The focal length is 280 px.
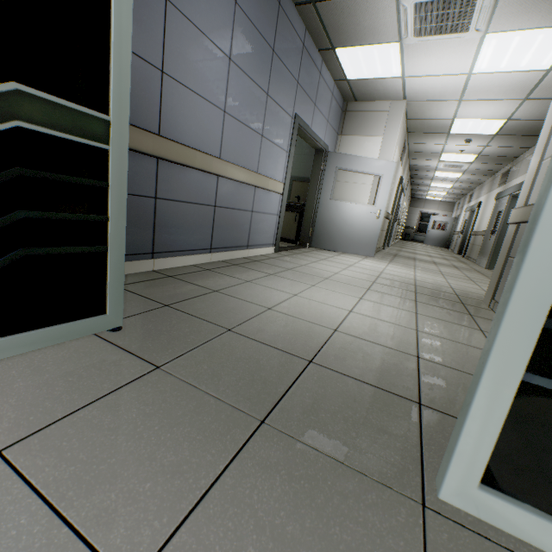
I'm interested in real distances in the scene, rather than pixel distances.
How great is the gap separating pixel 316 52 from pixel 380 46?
979 millimetres

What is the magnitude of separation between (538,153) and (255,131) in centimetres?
312

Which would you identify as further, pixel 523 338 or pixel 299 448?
pixel 299 448

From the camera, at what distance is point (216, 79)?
2.71 metres

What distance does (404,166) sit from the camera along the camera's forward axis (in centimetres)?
931

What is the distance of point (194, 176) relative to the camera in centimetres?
275

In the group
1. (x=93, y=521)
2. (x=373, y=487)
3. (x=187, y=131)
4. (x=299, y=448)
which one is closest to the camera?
(x=93, y=521)

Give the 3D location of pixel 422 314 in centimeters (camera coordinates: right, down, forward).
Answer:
(133, 35, 251)

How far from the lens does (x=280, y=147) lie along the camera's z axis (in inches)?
163

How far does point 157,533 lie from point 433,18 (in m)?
5.07

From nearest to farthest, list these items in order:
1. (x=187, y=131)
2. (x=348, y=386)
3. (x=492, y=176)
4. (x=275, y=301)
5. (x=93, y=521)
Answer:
(x=93, y=521), (x=348, y=386), (x=275, y=301), (x=187, y=131), (x=492, y=176)

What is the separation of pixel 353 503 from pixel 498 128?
8.38 meters

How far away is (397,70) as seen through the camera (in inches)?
183

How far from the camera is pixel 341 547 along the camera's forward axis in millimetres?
617

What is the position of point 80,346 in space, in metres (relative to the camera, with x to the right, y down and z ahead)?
(-0.85, 0.31, 1.21)

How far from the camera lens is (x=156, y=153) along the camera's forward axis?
2.24 m

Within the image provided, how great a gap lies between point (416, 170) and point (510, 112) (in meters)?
6.64

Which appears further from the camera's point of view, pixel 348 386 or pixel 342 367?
pixel 342 367

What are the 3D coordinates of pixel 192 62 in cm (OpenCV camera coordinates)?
(-73, -187, 241)

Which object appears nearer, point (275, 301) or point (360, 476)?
point (360, 476)

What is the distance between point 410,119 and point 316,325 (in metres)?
6.90

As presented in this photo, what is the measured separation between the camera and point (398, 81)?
500 cm

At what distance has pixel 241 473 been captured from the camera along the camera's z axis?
749 millimetres
